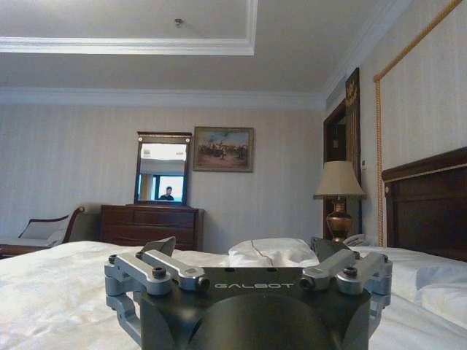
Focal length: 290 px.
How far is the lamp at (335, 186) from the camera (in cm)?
242.8
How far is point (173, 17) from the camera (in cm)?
257.0
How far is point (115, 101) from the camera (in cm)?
394.2
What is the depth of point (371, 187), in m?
2.298
